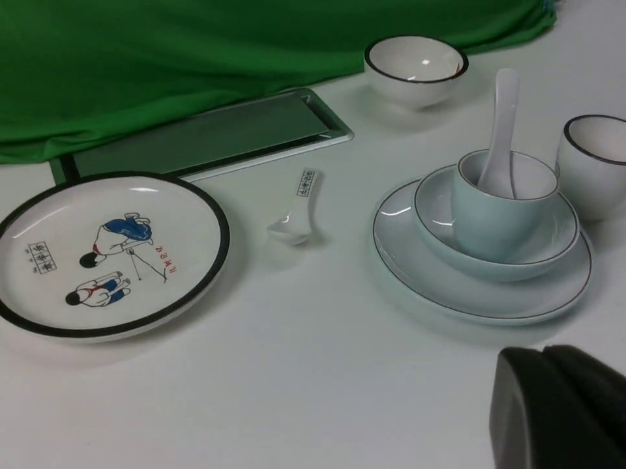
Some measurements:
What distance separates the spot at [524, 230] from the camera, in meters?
0.429
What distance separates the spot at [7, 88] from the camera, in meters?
0.561
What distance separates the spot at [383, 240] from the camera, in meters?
0.485
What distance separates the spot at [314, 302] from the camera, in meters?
0.457
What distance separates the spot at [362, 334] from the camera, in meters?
0.434
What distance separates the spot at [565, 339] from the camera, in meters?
0.437
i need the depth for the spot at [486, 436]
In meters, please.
0.377
